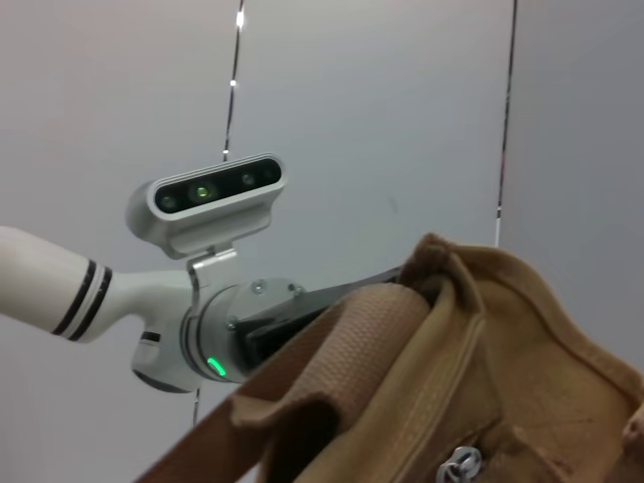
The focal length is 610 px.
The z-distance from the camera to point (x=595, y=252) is 0.690 m.
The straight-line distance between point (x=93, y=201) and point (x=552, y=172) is 0.573 m.
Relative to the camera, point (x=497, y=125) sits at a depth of 0.859 m.
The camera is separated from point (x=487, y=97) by 0.856 m.
